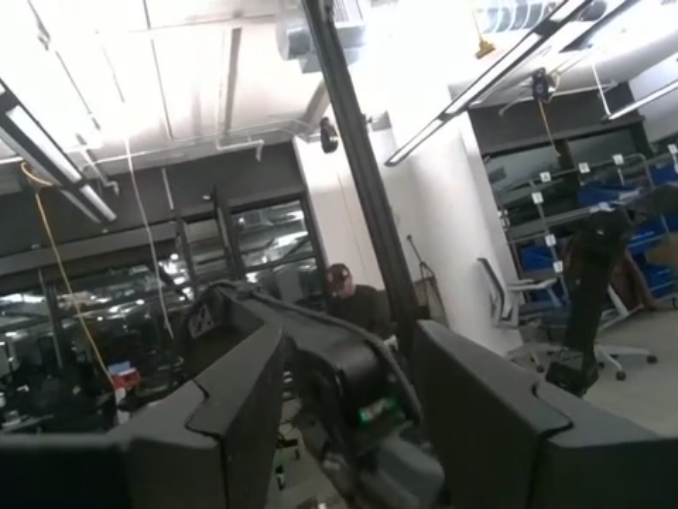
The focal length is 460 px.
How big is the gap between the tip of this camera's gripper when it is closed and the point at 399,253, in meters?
0.63

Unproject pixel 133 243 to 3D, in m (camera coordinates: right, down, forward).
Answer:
(-2.069, -0.105, 4.470)

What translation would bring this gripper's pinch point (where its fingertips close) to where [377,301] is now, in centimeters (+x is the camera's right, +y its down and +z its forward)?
(26.6, 31.9, 317.5)

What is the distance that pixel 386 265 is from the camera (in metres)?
0.74

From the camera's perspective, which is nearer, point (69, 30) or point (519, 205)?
point (69, 30)

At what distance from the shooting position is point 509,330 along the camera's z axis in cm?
445.4

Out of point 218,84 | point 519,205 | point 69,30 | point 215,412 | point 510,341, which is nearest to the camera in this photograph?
point 215,412

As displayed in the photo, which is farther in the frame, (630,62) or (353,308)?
(630,62)

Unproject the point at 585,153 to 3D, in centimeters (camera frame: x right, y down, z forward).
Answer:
(276.2, -113.4, 529.1)

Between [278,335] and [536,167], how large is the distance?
5.66 m

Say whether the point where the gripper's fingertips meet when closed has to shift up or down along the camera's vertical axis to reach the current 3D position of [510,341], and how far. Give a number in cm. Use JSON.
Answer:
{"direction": "down", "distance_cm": 81.0}

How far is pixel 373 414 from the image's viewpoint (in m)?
0.36

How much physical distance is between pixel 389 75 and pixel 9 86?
2666 millimetres

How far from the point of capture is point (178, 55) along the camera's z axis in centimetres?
333.9

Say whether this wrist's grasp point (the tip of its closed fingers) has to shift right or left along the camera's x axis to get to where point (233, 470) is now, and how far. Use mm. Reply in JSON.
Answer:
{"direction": "left", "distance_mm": 18}

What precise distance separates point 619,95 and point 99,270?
19.532ft

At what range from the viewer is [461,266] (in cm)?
463.9

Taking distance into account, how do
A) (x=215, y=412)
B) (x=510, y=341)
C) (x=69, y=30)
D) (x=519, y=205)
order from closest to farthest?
(x=215, y=412) → (x=69, y=30) → (x=510, y=341) → (x=519, y=205)

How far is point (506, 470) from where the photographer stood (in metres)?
0.07

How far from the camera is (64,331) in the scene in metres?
4.03

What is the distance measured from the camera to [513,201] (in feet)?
16.54

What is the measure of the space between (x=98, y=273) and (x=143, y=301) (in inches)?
20.19

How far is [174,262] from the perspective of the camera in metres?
4.56

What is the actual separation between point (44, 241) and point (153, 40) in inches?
89.40

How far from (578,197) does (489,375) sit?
18.237 feet

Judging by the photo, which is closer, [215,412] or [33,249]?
[215,412]

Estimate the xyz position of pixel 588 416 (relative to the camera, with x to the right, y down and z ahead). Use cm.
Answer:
(3.4, 2.2, 6.4)
